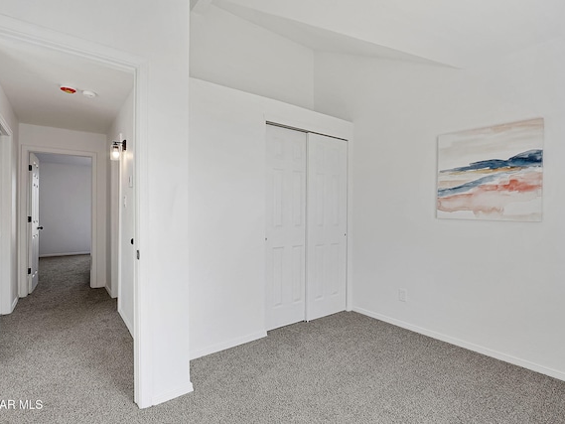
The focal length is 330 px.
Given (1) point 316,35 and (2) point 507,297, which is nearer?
(2) point 507,297

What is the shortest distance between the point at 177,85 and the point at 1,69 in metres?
1.57

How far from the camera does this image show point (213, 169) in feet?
8.92

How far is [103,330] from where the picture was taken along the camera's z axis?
3179 millimetres

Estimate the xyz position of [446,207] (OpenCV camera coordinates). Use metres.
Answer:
(1.46, -0.04, 2.90)

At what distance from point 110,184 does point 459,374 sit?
450 centimetres

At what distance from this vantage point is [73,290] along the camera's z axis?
4.65 metres

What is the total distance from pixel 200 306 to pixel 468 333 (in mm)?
2259

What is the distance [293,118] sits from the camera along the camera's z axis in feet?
10.5

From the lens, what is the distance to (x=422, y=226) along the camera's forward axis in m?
3.09

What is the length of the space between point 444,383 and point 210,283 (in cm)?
185

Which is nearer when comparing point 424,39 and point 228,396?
point 228,396

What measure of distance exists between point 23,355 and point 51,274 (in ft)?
11.9

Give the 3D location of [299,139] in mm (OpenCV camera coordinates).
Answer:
(173, -729, 3325)

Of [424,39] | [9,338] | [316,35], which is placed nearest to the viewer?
[424,39]

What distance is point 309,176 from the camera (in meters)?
3.37

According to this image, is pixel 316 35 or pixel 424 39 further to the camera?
pixel 316 35

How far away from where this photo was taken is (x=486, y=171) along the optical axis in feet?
8.68

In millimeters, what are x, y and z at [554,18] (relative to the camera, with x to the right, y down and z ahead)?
(1759, -1251, 2093)

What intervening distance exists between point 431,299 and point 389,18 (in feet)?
7.78

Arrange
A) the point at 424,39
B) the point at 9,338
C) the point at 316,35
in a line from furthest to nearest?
1. the point at 316,35
2. the point at 9,338
3. the point at 424,39

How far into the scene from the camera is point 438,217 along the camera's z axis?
9.75ft

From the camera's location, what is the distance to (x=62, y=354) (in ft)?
8.70
